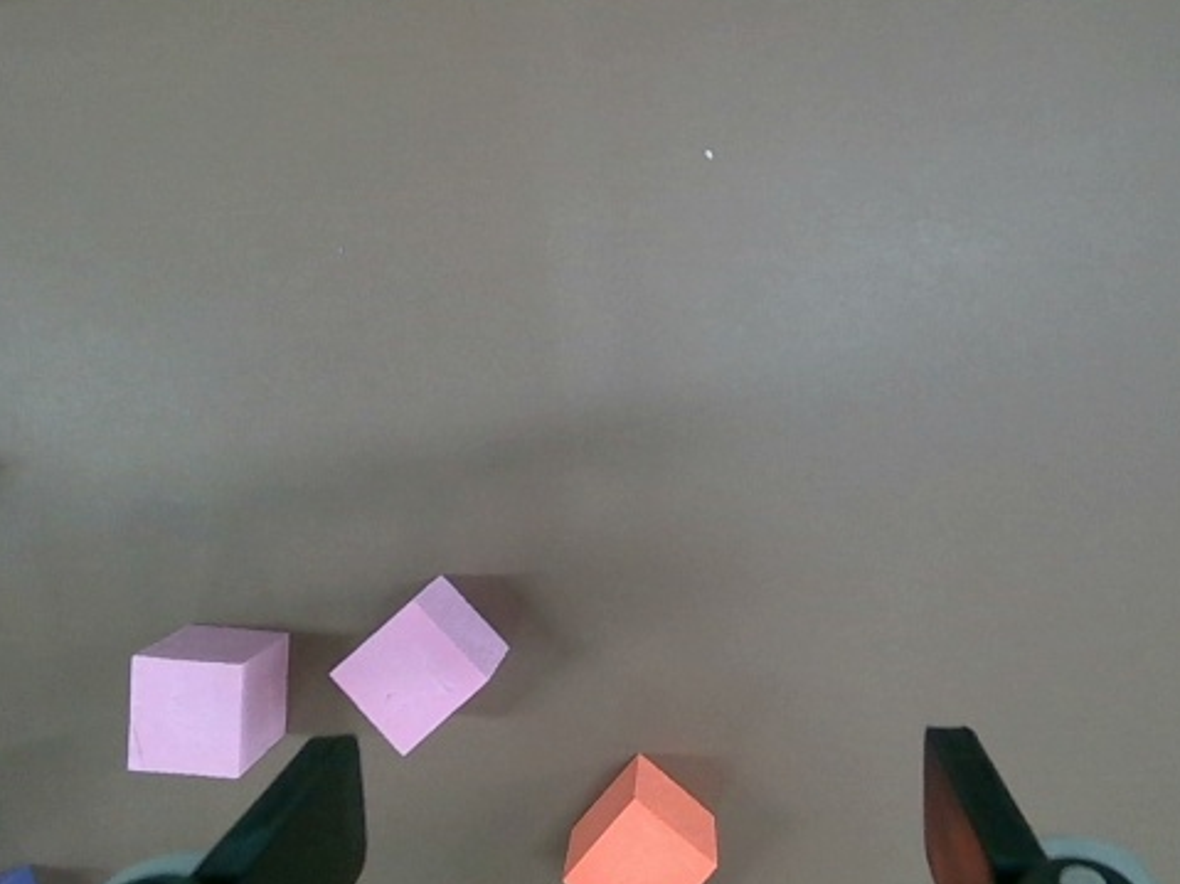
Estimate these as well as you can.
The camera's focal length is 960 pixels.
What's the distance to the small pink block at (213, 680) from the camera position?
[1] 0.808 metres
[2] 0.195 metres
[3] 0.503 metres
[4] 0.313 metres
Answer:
3
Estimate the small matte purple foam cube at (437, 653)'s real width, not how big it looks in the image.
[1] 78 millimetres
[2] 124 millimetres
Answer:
1
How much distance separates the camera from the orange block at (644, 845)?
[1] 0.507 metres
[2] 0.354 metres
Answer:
1
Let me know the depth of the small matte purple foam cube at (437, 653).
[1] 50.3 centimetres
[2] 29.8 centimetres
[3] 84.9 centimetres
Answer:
1
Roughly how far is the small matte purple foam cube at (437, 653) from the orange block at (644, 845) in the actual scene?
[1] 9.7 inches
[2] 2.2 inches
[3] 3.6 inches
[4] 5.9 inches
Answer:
4
